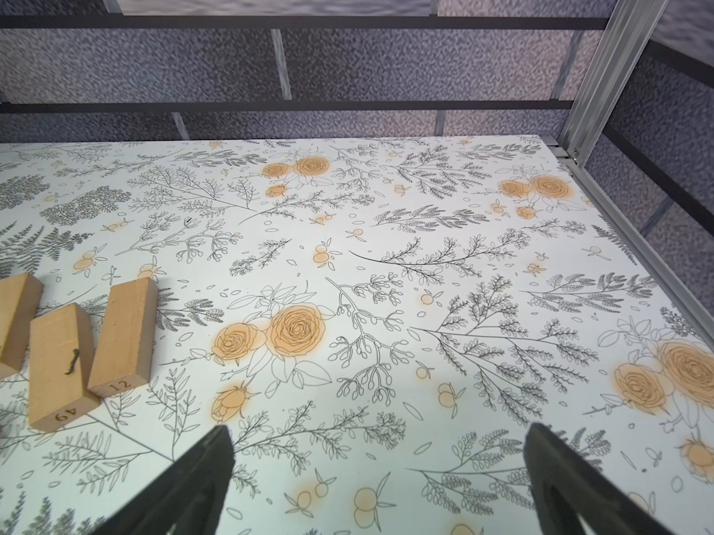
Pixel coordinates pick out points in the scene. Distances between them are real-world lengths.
How distant is pixel (x=124, y=68) from pixel (x=47, y=27)? Reply in plain English.
Looks like 71 mm.
How distant is pixel (x=176, y=474) from pixel (x=219, y=160)? Reply in plain English.
Looks like 365 mm.
How distant is pixel (x=234, y=302) from pixel (x=620, y=516)? Reply in plain English.
Looks like 229 mm.
What's the distance from my viewpoint to pixel (x=124, y=68)? Reply in plain English.
381 mm or so.
Give me the depth of pixel (x=234, y=302). Reply in plain English.
Roughly 233 mm from the viewpoint.
